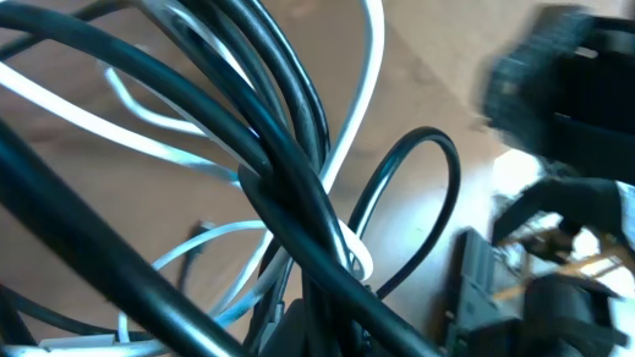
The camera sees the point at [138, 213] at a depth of 31 cm.
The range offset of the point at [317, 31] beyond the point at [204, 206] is 27 cm.
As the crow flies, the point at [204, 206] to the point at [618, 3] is 73 cm.
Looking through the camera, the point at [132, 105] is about 35 cm away.
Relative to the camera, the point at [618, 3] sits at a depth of 63 cm.
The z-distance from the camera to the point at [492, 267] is 54 cm.
